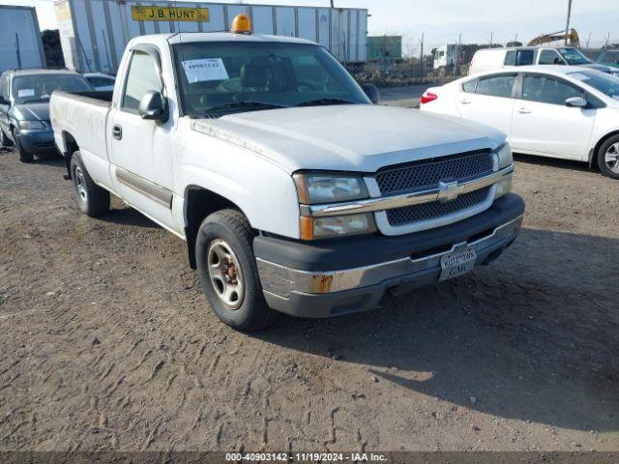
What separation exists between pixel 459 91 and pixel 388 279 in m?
7.27

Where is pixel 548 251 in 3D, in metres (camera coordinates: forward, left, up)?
(4.78, -2.23, -0.18)

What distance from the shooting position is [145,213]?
178 inches

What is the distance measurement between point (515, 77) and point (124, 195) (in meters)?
6.58

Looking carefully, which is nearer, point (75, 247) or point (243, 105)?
point (243, 105)

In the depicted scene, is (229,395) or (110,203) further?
(110,203)

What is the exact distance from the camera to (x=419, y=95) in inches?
959

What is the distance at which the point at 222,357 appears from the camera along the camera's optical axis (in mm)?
3262

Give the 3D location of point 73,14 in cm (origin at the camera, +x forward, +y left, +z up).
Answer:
(2088, 961, 882)

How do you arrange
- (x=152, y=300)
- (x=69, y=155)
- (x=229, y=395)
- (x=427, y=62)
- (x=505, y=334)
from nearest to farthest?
1. (x=229, y=395)
2. (x=505, y=334)
3. (x=152, y=300)
4. (x=69, y=155)
5. (x=427, y=62)

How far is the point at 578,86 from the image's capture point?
757cm

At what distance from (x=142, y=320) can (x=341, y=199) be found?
191cm

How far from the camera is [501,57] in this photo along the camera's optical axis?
1493 cm

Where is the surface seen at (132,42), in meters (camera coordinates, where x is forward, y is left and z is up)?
(4.50, 1.55, 1.66)

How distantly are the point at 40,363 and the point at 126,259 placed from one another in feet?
5.80

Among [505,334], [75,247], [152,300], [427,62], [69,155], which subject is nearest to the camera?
[505,334]

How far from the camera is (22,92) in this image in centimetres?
990

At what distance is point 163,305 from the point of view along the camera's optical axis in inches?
155

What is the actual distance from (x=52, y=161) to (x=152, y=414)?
8.55m

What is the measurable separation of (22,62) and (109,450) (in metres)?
19.8

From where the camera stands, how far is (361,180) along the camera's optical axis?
2738 millimetres

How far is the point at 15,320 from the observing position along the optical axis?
3.78 meters

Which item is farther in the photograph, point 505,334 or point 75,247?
point 75,247
